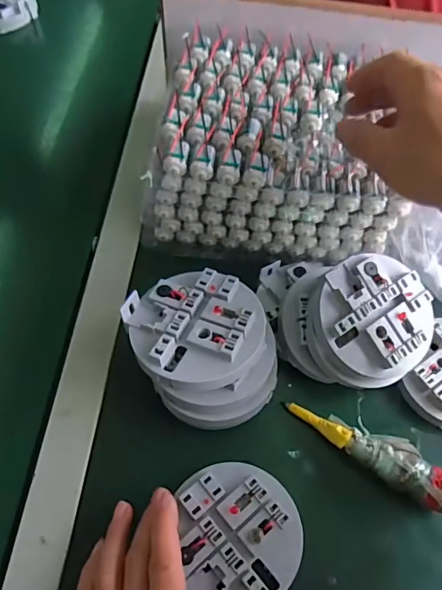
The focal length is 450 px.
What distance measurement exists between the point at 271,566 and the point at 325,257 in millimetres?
287

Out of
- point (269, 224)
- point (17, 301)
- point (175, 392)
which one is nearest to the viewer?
point (175, 392)

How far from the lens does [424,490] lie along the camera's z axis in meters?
0.327

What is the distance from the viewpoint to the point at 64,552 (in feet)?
1.065

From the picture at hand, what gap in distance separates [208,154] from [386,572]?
366 mm

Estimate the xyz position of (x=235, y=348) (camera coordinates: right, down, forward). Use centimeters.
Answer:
(1.1, 3.9, 32.4)

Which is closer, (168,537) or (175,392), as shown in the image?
(168,537)

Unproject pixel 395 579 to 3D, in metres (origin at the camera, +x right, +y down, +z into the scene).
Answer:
(0.137, 0.223, 0.332)

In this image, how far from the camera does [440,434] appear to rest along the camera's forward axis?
37.9cm

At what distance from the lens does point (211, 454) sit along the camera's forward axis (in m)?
0.430

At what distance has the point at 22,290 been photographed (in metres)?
1.313

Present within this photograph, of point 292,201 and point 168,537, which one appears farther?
point 292,201

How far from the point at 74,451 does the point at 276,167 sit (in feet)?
0.961

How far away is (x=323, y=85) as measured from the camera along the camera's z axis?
1.430ft

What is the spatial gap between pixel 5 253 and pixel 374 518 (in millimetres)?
1101

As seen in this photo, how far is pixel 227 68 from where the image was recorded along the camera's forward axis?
43.9cm

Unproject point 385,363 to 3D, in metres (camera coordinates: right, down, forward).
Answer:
(0.132, 0.055, 0.352)

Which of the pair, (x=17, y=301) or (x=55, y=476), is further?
(x=17, y=301)

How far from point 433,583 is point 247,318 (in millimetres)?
248

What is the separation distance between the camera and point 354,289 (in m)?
0.368

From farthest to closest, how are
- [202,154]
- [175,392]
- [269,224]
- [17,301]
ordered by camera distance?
[17,301] > [269,224] > [202,154] > [175,392]

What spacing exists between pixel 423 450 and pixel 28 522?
324 millimetres

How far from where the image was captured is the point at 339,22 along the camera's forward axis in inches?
18.41
